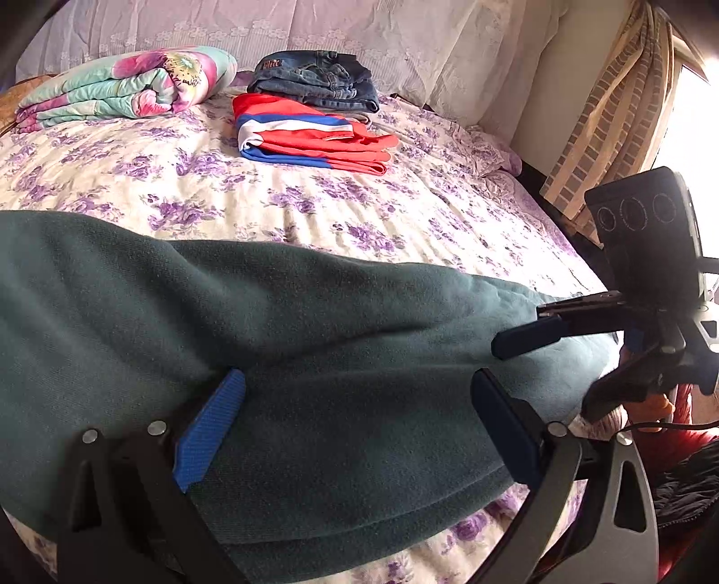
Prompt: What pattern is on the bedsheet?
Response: The bedsheet has purple flowers printed on a pale background.

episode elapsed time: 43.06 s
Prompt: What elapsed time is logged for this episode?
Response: The logged elapsed time is 43.06 s.

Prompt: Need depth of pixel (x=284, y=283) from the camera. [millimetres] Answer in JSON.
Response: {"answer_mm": 122}

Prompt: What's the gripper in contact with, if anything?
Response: dark green fabric

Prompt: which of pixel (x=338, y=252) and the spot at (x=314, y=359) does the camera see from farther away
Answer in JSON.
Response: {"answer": "pixel (x=338, y=252)"}

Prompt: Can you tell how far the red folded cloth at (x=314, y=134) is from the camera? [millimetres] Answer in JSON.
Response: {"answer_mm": 328}

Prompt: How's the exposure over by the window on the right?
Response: The window area is blown out to near white.

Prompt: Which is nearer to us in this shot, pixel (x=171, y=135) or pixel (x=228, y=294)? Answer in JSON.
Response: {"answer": "pixel (x=228, y=294)"}

